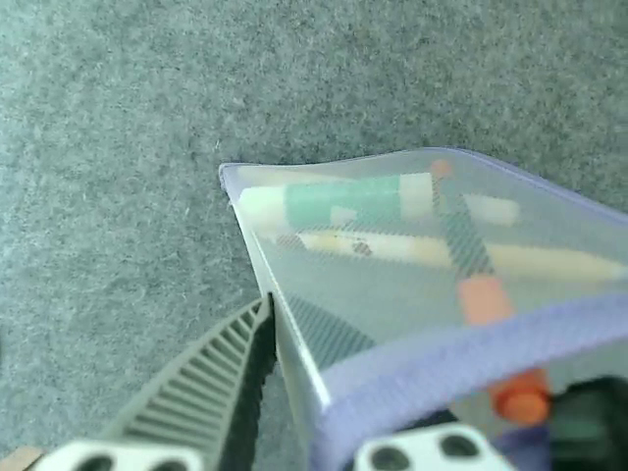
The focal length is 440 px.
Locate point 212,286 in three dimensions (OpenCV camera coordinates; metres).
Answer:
(-0.059, 0.029, 0.260)

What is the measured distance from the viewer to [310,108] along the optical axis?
26.9 cm

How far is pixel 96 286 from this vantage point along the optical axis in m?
0.24

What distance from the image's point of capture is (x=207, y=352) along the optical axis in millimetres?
104

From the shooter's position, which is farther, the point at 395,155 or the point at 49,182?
the point at 395,155

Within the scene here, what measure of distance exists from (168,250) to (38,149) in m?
0.08

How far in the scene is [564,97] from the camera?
0.32m

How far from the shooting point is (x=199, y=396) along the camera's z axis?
91 mm

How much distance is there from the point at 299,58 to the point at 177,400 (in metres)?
0.23

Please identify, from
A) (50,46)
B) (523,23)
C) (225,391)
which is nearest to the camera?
(225,391)

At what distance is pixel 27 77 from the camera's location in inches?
8.99

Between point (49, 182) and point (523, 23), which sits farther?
point (523, 23)

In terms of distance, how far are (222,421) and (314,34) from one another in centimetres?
24.2

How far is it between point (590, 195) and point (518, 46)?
0.12 meters

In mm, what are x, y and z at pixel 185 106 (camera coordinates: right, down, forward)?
(-71, -74, 250)

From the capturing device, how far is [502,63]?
0.30 m

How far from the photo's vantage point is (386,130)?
28.3 cm
